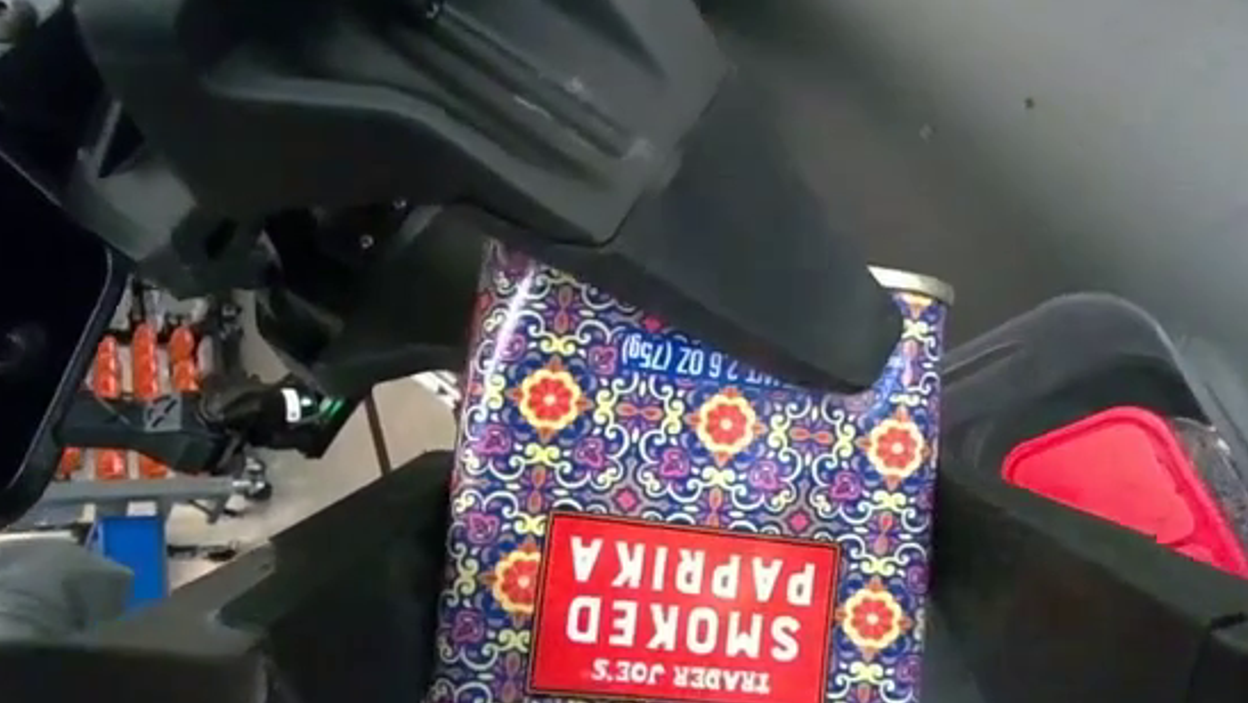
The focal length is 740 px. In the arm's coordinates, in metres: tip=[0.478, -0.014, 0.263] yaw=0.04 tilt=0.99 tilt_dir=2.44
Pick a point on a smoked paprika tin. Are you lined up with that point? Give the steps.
Smoked paprika tin: pixel (687, 537)
Going straight down, the gripper lands at: (687, 480)
Error right in the image ≈ 0.013 m
Error up in the image ≈ -0.008 m
Image right, in the arm's axes = (cos(yaw), sin(yaw)) = (cos(0.04), sin(0.04)) = (0.999, 0.040)
Image up, in the arm's axes = (-sin(yaw), cos(yaw)) = (-0.040, 0.999)
Move = error right · image right + error up · image up = 0.013 · (0.999, 0.040) + (-0.008) · (-0.040, 0.999) = (0.013, -0.007) m
Target = tip + move = (0.478, -0.014) + (0.013, -0.007) = (0.491, -0.021) m
Length of the move = √(0.013² + (-0.007)²) = 0.015 m
Lined up (within 0.02 m)? 0.015 < 0.02, so yes
